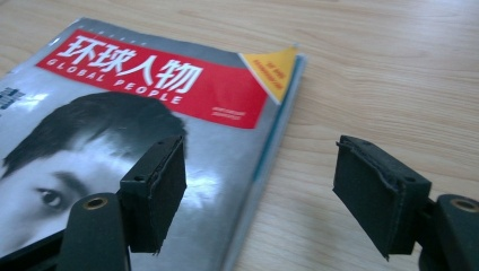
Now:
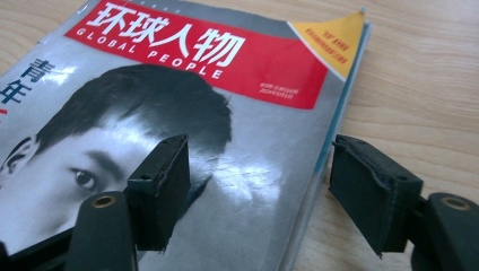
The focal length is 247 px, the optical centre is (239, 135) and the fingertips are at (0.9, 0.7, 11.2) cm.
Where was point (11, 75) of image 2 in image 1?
out of view
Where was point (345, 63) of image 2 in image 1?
[281, 89]
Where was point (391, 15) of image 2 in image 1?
[326, 47]
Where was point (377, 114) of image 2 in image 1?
[312, 131]
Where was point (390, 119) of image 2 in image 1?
[322, 135]
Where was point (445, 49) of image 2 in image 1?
[368, 76]
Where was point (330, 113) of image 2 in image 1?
[266, 132]
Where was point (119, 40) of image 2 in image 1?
[88, 69]
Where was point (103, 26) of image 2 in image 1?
[73, 57]
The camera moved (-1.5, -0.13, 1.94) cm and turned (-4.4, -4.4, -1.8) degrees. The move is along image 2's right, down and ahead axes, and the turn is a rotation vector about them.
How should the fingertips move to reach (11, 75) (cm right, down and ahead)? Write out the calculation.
Same point in image 1: out of view, so can't triangulate
Depth by eye ≈ 15.8 cm
Right of the camera = (x - centre x) × depth / focal length = (11 - 239) × 15.8 / 247 = -14.6 cm
Down from the camera = (y - centre y) × depth / focal length = (75 - 135) × 15.8 / 247 = -3.8 cm
Offset = (right, down, depth) - fingertips = (-14.6, -3.8, 15.8) - (0.9, 0.7, 11.2) = (-15.5, -4.5, 4.6) cm
Would the fingertips close on that exact spot? no
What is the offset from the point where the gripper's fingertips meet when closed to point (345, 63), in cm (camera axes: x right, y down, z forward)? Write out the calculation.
Same point in image 1: (281, 89)
Lens distortion: small
With the camera's turn undone = (281, 89) rotated by (4.4, 4.4, 1.8) degrees = (304, 70)
Parallax in x = 304 - 345 = -41 px
Pixels from centre = 304 - 239 = 65 px
Depth = (focal length × move right - pixels from centre × move ahead) / parallax = (247 × (-1.5) - 65 × 1.94) / (-41) = (-370.5 - 126.1) / (-41) = -496.6 / (-41) = 12.1 cm
Right of the camera = (x - centre x) × depth / focal length = (345 - 239) × 12.1 / 247 = 5.2 cm
Down from the camera = (y - centre y) × depth / focal length = (63 - 135) × 12.1 / 247 = -3.5 cm
Offset = (right, down, depth) - fingertips = (5.2, -3.5, 12.1) - (0.9, 0.7, 11.2) = (4.3, -4.2, 0.9) cm
Would the fingertips close on that exact spot? no
